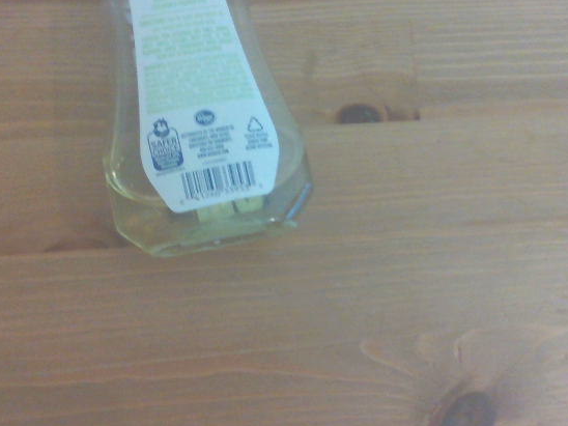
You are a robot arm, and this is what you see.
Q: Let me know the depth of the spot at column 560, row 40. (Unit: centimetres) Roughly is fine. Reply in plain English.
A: Somewhere near 29 centimeters.
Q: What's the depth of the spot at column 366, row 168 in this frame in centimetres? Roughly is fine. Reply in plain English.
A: I'd estimate 27 centimeters.
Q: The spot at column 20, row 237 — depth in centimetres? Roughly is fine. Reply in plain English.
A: 24 centimeters, roughly.
